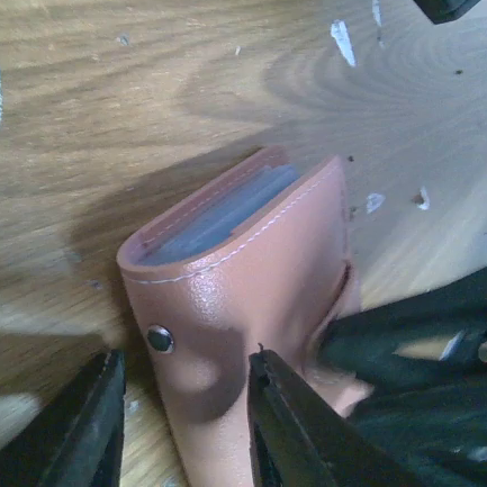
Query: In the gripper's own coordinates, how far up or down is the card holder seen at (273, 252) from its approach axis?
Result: 23 millimeters up.
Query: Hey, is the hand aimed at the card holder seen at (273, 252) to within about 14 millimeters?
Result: No.
